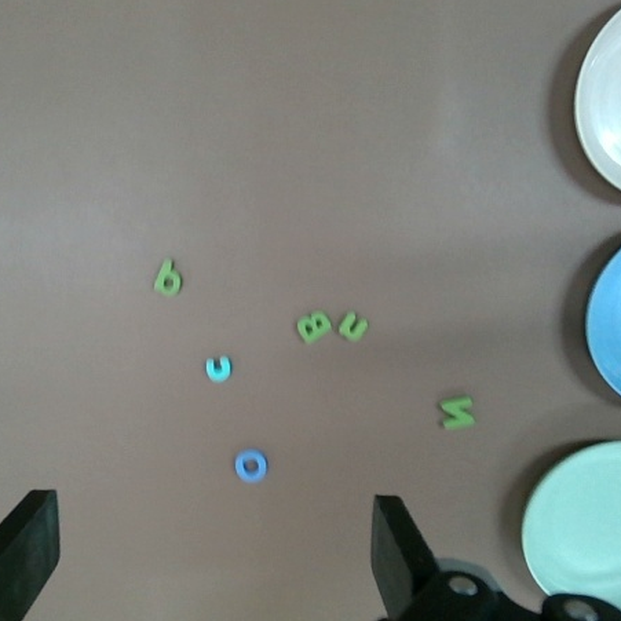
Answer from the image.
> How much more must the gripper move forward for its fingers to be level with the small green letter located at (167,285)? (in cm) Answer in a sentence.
Projected onto the approach axis, the distance from the fingertips to the small green letter located at (167,285) comes to 39 centimeters.
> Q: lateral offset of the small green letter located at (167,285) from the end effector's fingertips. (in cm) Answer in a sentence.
With respect to the gripper tips, the lateral displacement of the small green letter located at (167,285) is 7 centimeters left.
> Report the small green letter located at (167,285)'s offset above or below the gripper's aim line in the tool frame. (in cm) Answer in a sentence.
On the wrist cam picture, the small green letter located at (167,285) is away from where the fingers aim, vertically, by 6 centimeters up.
